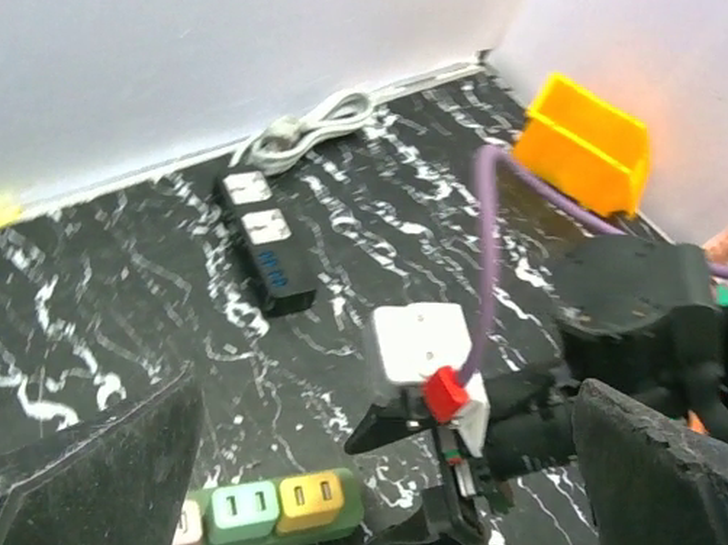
**Question:** Sideways adjustment for the yellow plug near <311, 492>? [inches] Reply in plain English.
**Answer:** Roughly 2.0 inches to the left for the yellow plug near <311, 492>.

